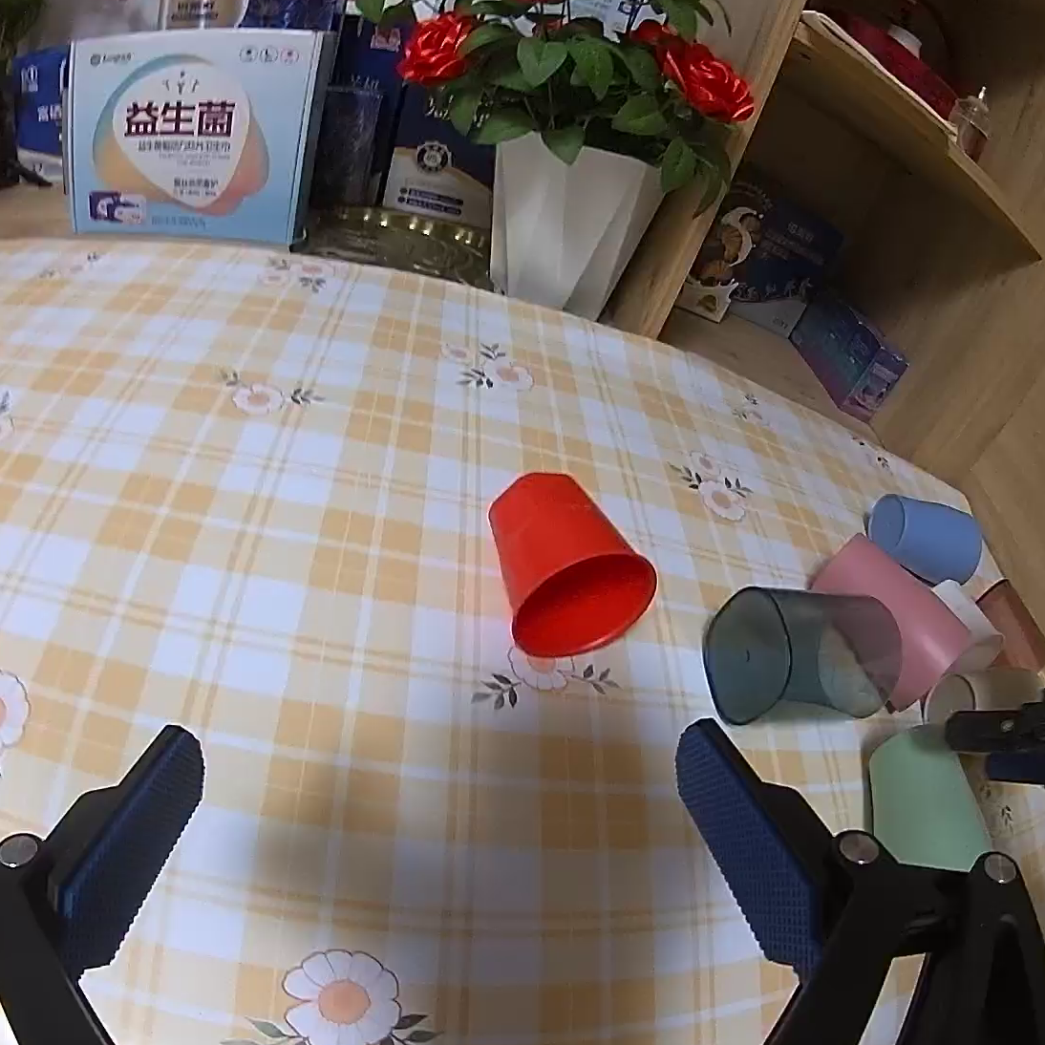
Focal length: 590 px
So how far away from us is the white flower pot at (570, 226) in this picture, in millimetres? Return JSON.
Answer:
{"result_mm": 447}
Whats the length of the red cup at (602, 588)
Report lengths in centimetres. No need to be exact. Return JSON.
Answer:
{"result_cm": 9}
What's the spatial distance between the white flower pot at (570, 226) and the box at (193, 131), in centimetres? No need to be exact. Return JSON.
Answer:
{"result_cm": 38}
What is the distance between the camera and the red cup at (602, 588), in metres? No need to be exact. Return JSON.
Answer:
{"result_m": 0.27}
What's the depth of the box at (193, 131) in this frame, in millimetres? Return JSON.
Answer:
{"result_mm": 434}
